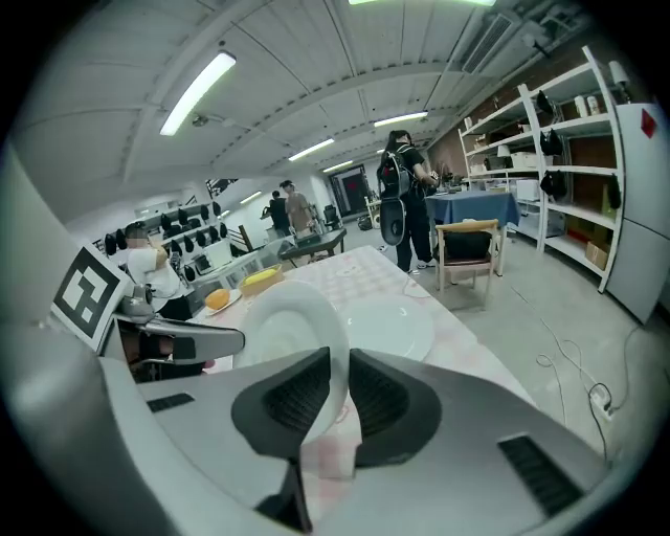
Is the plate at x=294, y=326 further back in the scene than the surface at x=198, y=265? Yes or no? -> no
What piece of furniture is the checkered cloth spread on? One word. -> Table
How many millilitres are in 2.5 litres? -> There are 2500 millilitres in 2.5 litres.
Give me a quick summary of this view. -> A gripper holds a white plate above a table with a checkered cloth, in a large room with shelves and several people in the background.
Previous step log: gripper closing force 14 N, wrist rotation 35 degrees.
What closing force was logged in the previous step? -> The logged closing force was 14 N.
